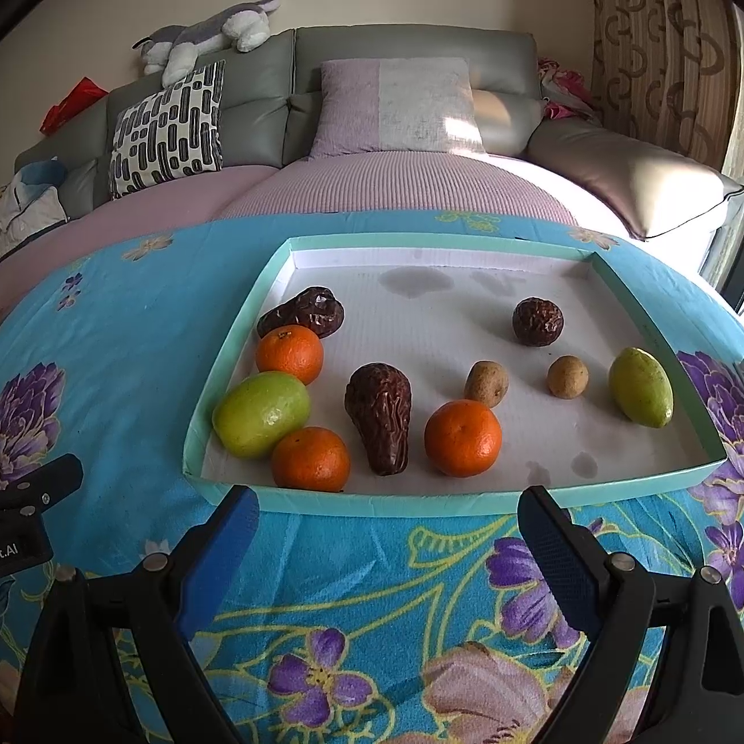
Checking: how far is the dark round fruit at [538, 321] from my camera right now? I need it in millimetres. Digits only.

205

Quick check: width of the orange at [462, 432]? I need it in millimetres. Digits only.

35

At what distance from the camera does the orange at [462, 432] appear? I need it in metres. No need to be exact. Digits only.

0.15

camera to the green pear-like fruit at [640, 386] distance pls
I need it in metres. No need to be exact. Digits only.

0.16

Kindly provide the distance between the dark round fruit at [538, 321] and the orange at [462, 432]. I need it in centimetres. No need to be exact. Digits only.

11

